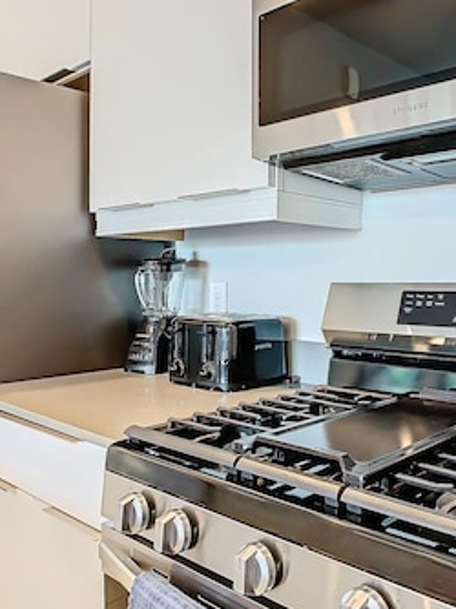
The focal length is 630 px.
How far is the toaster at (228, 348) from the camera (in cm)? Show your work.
Edge pixels: (168, 353), (290, 353)
Physical span ≈ 33.2 cm
Apparent span = 290 - 168 = 122 px
Depth = focal length * physical span / apparent span = 630 * 33.2 / 122 = 171.4 cm
